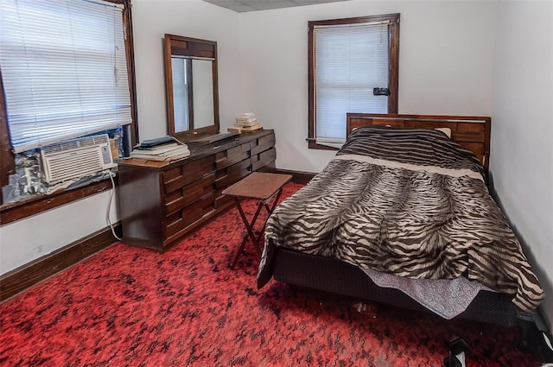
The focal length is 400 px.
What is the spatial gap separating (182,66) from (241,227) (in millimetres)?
1628

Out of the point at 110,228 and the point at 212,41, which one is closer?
the point at 110,228

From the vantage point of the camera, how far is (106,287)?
2541mm

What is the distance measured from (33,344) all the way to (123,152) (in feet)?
5.36

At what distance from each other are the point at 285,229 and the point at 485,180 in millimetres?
1859

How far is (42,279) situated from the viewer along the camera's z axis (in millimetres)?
2633

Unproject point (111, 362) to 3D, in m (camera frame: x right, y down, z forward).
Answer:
(-0.78, 0.84, 1.87)

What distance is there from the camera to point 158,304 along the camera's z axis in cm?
235

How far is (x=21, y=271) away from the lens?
2488 millimetres

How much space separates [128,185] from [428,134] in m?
2.57

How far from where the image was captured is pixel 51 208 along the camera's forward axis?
2674 mm

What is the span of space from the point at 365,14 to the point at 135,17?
2.26 metres

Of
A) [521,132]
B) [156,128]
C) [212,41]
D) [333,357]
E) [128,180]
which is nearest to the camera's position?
[333,357]

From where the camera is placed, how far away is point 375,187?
2.72 metres

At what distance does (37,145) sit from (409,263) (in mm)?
2316

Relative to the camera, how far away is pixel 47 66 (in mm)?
2543

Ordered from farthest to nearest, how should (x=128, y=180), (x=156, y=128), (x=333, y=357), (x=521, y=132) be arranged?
(x=156, y=128)
(x=128, y=180)
(x=521, y=132)
(x=333, y=357)

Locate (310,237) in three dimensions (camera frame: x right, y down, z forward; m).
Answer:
(0.18, 0.29, 2.14)

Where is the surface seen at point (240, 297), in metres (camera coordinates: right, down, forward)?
(-0.22, 0.69, 2.41)

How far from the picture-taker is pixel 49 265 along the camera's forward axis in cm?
267

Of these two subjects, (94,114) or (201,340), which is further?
(94,114)

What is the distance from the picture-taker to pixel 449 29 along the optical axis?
3.76m
